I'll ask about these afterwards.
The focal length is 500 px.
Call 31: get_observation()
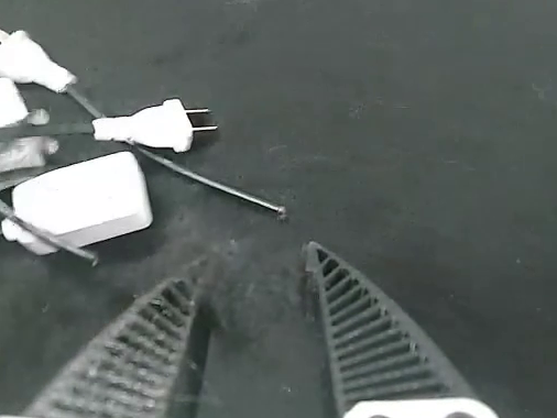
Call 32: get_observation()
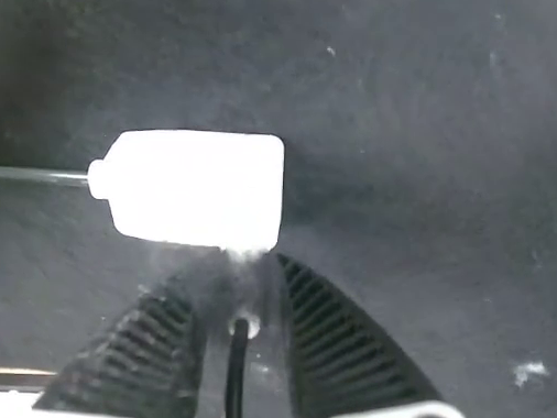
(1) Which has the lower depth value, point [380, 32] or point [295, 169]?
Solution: point [380, 32]
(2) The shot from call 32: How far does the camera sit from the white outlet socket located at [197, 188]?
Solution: approx. 13.0 cm
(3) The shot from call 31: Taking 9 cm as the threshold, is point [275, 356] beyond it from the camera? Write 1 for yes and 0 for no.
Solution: 1
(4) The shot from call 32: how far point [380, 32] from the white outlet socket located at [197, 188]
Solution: approx. 6.1 cm
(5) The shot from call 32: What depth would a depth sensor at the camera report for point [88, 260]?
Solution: approx. 17.9 cm
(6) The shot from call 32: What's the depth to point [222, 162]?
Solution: approx. 12.9 cm
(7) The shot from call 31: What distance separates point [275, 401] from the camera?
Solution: approx. 18.5 cm
